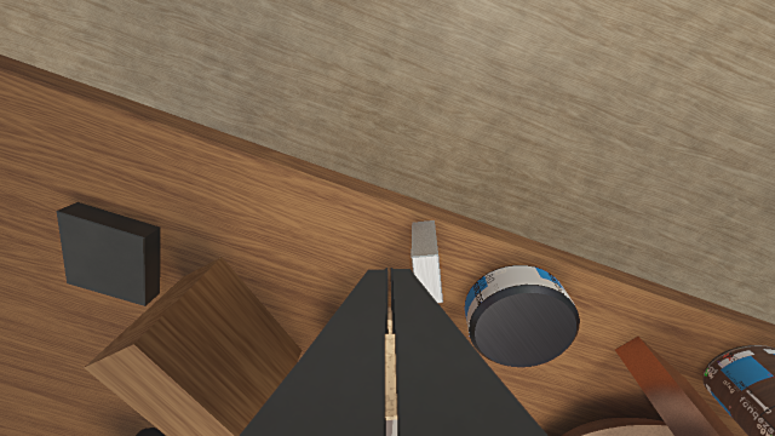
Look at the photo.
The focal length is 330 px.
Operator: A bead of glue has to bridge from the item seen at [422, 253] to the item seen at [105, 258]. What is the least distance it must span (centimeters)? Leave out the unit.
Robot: 22
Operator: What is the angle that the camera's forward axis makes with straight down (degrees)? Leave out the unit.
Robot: 25
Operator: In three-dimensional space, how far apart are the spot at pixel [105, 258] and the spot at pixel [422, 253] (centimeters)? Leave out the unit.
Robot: 27
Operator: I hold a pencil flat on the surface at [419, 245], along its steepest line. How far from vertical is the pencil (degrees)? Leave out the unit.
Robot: 0
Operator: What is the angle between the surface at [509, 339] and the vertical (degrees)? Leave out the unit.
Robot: 90
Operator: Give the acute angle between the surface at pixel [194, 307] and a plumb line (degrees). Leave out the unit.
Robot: 0
